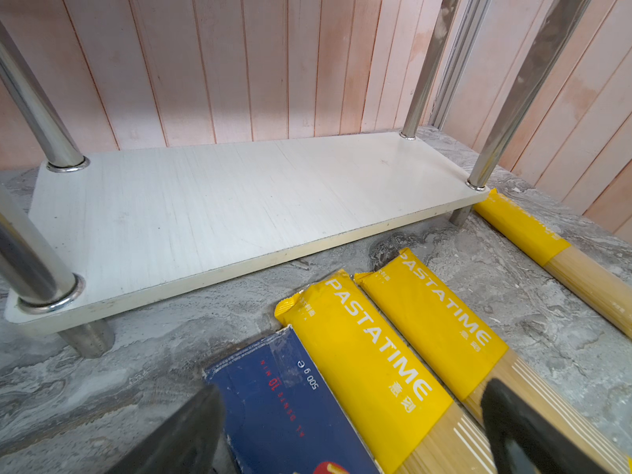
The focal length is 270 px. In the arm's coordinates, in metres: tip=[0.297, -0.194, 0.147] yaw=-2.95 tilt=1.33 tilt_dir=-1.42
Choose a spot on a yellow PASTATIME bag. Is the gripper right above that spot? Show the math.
Yellow PASTATIME bag: at (392, 397)
Going straight down, the gripper lands at: (324, 467)
Error right in the picture ≈ 0.050 m
Error up in the picture ≈ 0.043 m
Picture right, in the arm's axes = (cos(yaw), sin(yaw)) = (cos(-2.95), sin(-2.95)) = (-0.982, -0.190)
Picture up, in the arm's axes = (-sin(yaw), cos(yaw)) = (0.190, -0.982)
Move = error right × picture right + error up × picture up = 0.050 × (-0.982, -0.190) + 0.043 × (0.190, -0.982) = (-0.041, -0.052) m
Goal = tip + move = (0.297, -0.194) + (-0.041, -0.052) = (0.256, -0.246) m
Length of the move = √((-0.041)² + (-0.052)²) = 0.066 m
Lined up (within 0.02 m)? 0.066 ≥ 0.02, so no
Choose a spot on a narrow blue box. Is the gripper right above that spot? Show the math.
Narrow blue box: at (289, 430)
Going straight down, the gripper lands at: (324, 467)
Error right in the picture ≈ -0.023 m
Error up in the picture ≈ 0.018 m
Picture right, in the arm's axes = (cos(yaw), sin(yaw)) = (cos(-2.95), sin(-2.95)) = (-0.982, -0.190)
Picture up, in the arm's axes = (-sin(yaw), cos(yaw)) = (0.190, -0.982)
Move = error right × picture right + error up × picture up = -0.023 × (-0.982, -0.190) + 0.018 × (0.190, -0.982) = (0.026, -0.013) m
Goal = tip + move = (0.297, -0.194) + (0.026, -0.013) = (0.323, -0.207) m
Length of the move = √(0.026² + (-0.013)²) = 0.029 m
Lined up (within 0.02 m)? 0.029 ≥ 0.02, so no
